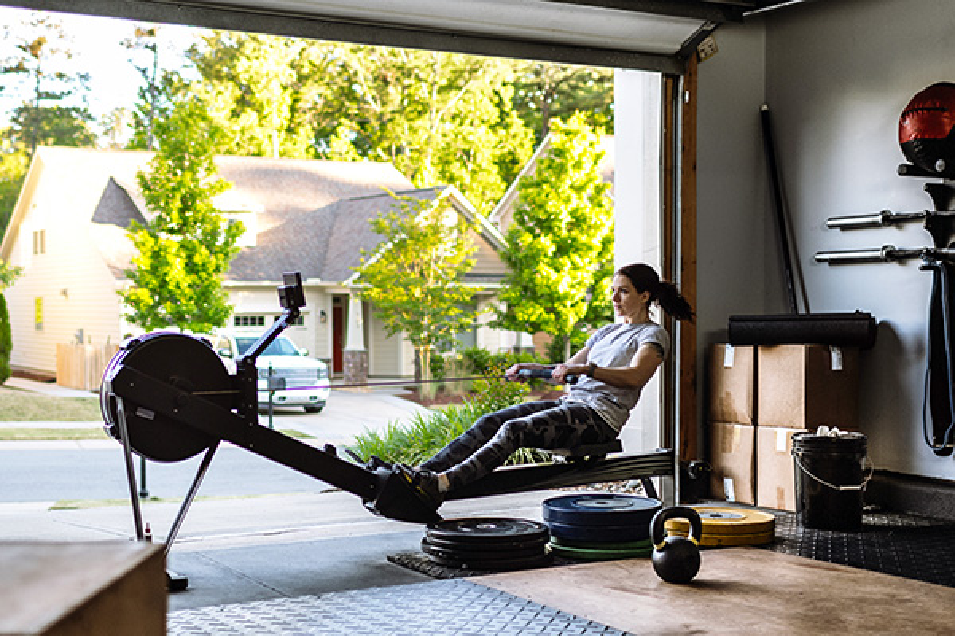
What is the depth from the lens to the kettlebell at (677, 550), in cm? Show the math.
Opposite edges: (675, 505), (675, 584)
Physical size across the view ≈ 29.8 cm
Size in pixels = 584 − 505 = 79 px
Focal length ≈ 1170 px
Depth = focal length × physical size ÷ size in pixels = 1170 × 29.8 ÷ 79 = 441.3 cm
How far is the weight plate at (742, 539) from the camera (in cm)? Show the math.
Opposite edges: (701, 540), (774, 539)
Physical size across the view ≈ 33.2 cm
Size in pixels = √((774 − 701)² + (540 − 539)²) = 73 px
Depth = focal length × physical size ÷ size in pixels = 1170 × 33.2 ÷ 73 = 532.1 cm
